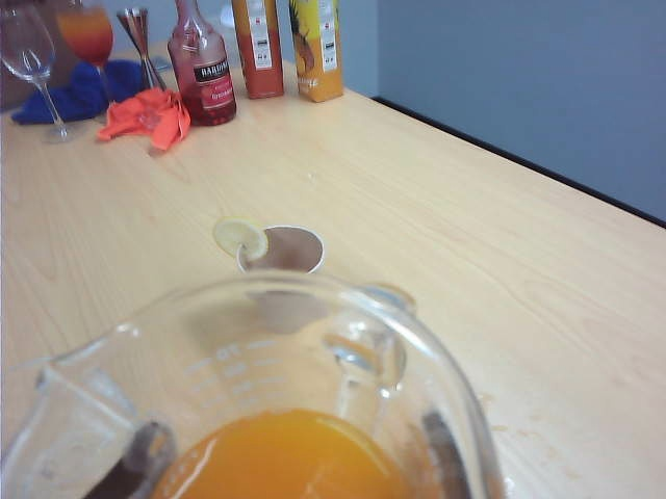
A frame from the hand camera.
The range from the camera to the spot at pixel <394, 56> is 237.1 centimetres.
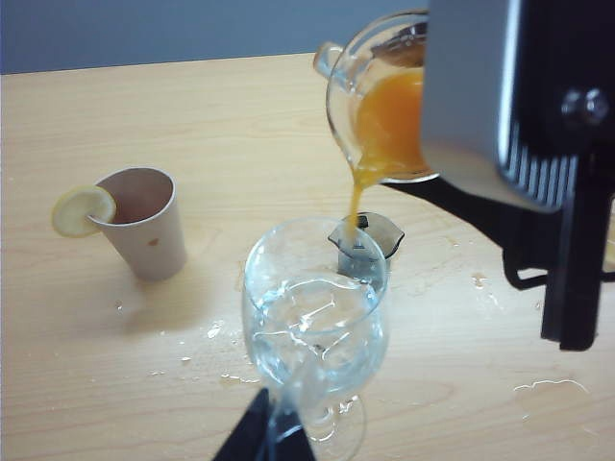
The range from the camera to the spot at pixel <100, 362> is 37.8 centimetres.
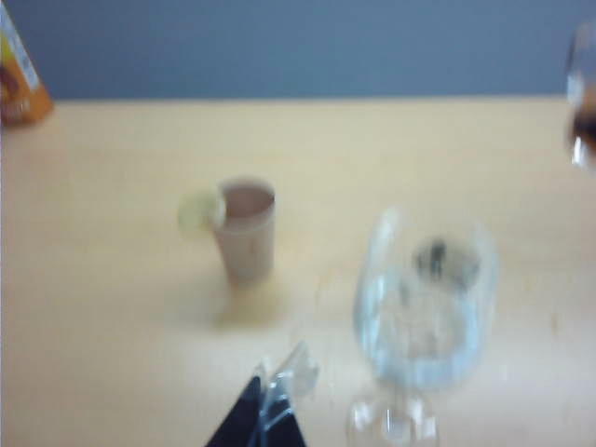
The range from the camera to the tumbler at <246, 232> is 40.7 centimetres.
